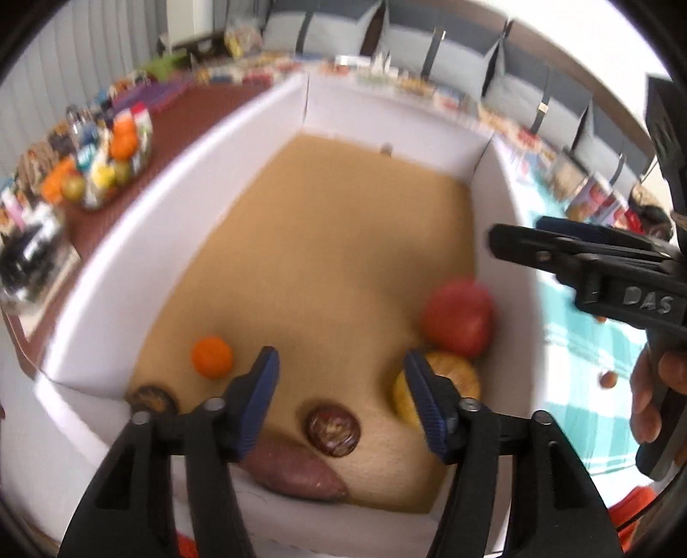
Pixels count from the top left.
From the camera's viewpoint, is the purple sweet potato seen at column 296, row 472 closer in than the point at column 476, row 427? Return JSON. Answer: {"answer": false}
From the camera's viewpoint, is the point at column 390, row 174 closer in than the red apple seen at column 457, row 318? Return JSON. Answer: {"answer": false}
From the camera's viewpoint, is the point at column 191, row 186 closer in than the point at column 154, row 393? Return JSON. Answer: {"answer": false}
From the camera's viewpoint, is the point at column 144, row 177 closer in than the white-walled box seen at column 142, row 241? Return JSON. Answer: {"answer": false}
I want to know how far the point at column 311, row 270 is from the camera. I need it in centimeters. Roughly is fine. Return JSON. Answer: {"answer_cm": 25}
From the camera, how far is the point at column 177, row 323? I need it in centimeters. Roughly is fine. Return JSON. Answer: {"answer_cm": 20}
